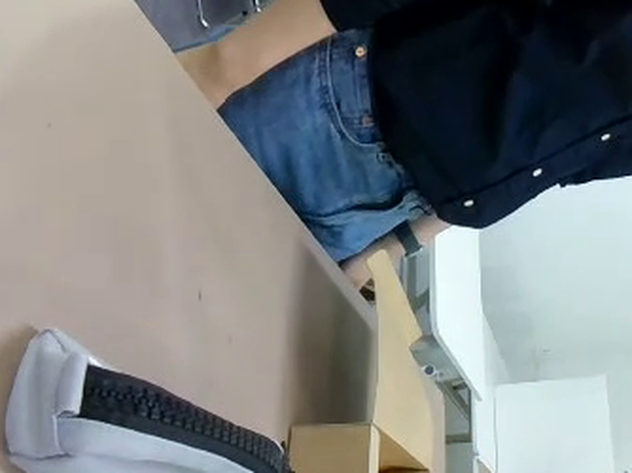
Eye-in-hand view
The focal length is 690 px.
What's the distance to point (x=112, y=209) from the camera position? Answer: ~0.453 metres
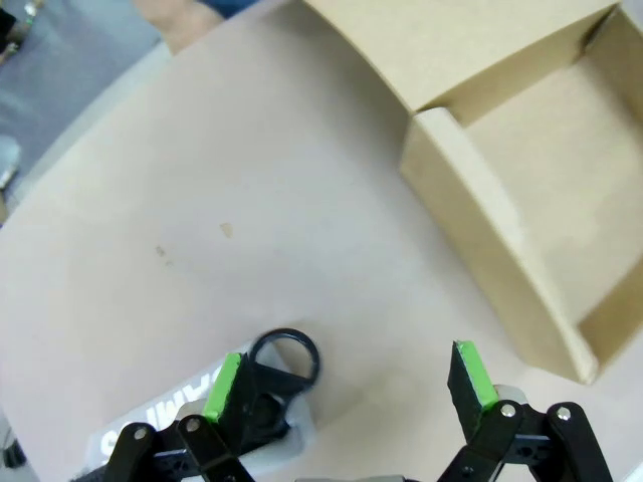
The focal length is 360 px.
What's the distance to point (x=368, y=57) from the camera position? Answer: ~0.191 metres
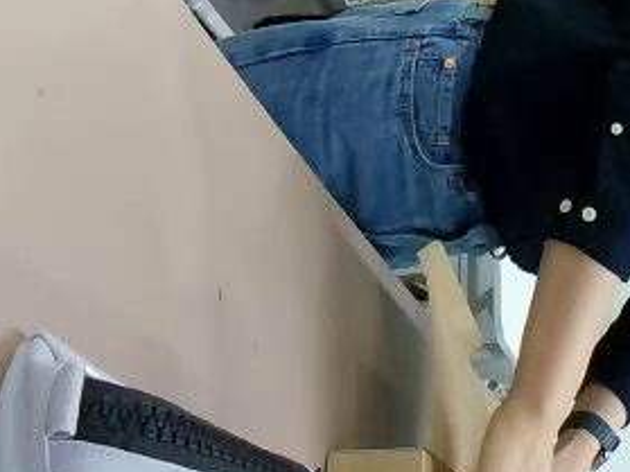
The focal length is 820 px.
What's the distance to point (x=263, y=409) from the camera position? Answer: ~0.577 metres
